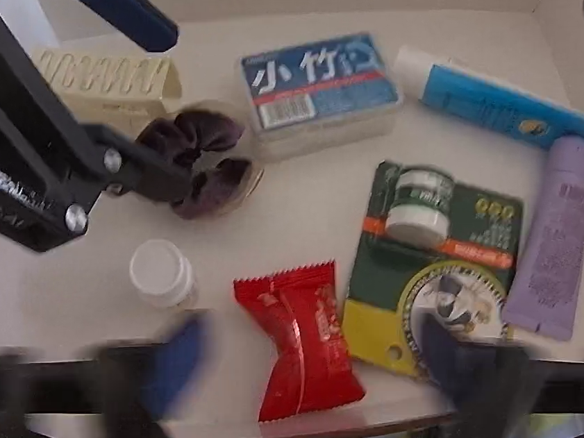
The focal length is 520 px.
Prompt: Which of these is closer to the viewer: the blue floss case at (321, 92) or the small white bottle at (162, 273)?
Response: small white bottle

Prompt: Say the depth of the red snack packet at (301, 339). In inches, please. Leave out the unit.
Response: 8.7

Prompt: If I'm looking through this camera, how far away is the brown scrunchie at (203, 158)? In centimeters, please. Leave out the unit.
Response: 24.2

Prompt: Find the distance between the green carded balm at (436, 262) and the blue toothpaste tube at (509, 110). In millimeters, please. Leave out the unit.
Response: 96

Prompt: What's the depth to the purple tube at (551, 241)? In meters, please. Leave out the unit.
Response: 0.253

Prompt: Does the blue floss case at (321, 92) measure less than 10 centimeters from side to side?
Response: yes

